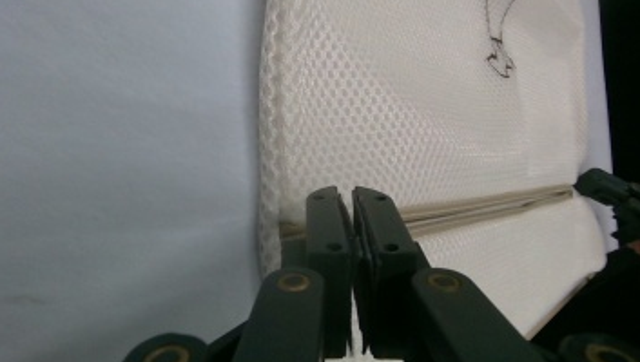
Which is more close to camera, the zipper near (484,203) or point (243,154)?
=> Point (243,154) is closer.
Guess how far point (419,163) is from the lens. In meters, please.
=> Depth: 0.193 meters.
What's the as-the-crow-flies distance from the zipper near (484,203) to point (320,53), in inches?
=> approx 6.1 inches
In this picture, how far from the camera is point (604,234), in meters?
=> The camera is 0.447 meters from point (604,234).
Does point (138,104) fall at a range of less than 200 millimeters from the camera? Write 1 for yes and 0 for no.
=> 1
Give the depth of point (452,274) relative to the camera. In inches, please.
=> 2.8 inches.
